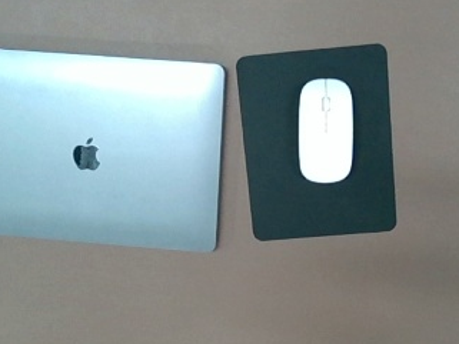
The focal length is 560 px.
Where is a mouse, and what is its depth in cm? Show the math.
Position in the image: (326, 99)
Opposite edges: (326, 79), (326, 183)
Span in the image = 183 − 79 = 104 px
Actual span ≈ 11.2 cm
Distance = focal length × actual span ÷ span in the image = 560 × 11.2 ÷ 104 = 60.3 cm
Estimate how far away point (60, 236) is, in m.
0.64
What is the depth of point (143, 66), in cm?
60.0
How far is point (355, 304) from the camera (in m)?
0.65
